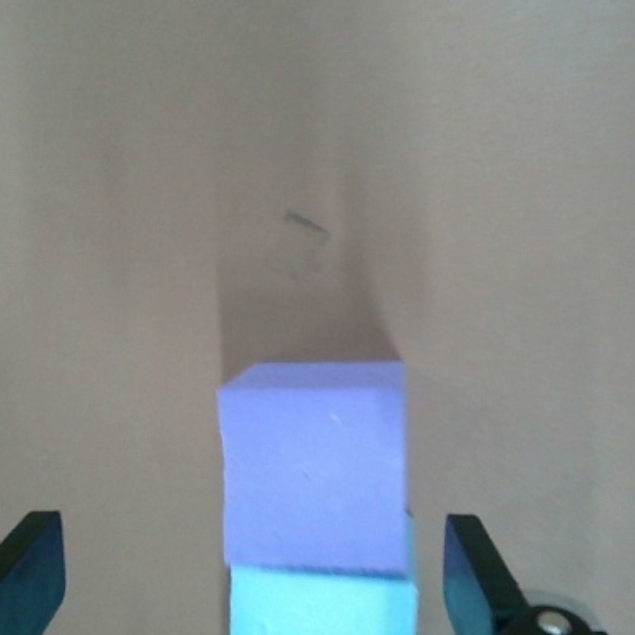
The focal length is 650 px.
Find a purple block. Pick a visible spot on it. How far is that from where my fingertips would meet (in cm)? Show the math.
Where the fingertips would meet: pixel (253, 551), depth ≈ 16.4 cm
Purple block: pixel (313, 431), depth ≈ 20.5 cm
Forward = object depth - fingertip depth = 20.5 - 16.4 = 4.1 cm
Right of the fingertips ≈ 1.6 cm
Down from the fingertips ≈ -2.3 cm
Total distance = √(forward² + right² + down²) = √(4.1² + 1.6² + (-2.3)²) = 5.0 cm
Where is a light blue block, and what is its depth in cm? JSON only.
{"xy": [313, 634], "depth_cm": 20.8}
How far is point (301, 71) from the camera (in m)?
0.259
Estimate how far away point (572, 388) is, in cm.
24.9
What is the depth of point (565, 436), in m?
0.250
